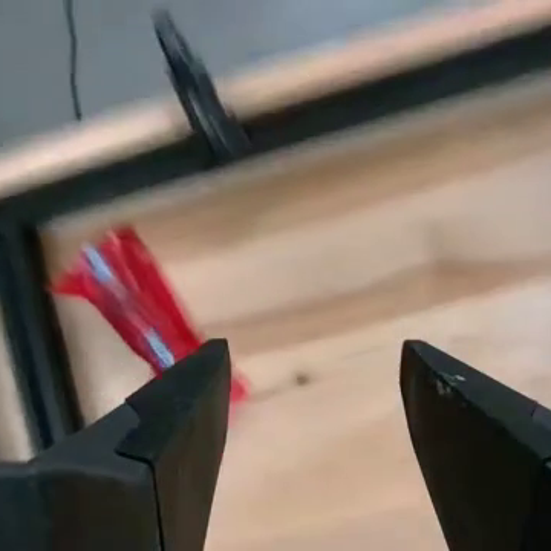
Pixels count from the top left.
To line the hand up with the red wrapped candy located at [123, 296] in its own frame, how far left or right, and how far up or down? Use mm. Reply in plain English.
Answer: Aligning the claw with the red wrapped candy located at [123, 296] in the gripper's frame takes 85 mm left and 35 mm down.
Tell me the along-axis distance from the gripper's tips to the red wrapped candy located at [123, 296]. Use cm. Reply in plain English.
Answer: The remaining forward travel before the fingers are even with the red wrapped candy located at [123, 296] is 12.9 cm.
